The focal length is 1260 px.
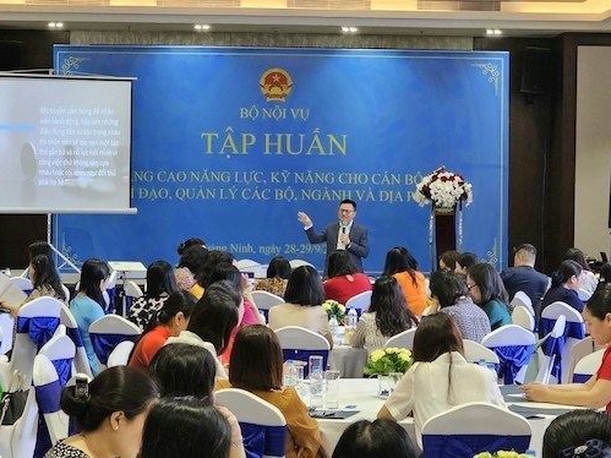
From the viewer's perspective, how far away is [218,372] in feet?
16.4

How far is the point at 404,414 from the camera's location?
194 inches

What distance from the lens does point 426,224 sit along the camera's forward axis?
14277mm

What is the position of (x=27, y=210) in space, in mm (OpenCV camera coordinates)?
(-2865, -196, 13035)

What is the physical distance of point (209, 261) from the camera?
27.9 ft

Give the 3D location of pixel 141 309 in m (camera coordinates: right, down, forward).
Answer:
(-0.99, 0.48, 7.59)

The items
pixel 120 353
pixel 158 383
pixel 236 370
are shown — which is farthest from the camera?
pixel 120 353

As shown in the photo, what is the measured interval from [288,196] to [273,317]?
680cm

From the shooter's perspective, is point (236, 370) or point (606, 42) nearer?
point (236, 370)

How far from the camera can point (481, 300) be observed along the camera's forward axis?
7818mm

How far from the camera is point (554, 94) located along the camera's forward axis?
15410mm

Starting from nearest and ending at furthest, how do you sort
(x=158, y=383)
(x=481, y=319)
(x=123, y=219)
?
(x=158, y=383) → (x=481, y=319) → (x=123, y=219)

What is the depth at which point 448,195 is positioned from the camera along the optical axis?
11933 millimetres

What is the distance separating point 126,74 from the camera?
13.8m

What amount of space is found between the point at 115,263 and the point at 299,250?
265cm

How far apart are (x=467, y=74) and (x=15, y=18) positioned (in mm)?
5071

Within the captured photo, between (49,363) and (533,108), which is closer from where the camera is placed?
(49,363)

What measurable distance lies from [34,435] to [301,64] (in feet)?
30.5

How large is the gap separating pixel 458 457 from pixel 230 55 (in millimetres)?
10221

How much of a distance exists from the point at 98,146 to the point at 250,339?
8.97m

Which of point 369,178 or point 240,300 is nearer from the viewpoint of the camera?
point 240,300

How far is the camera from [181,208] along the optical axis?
1404cm

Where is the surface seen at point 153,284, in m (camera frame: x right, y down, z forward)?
(-0.91, 0.33, 7.56)
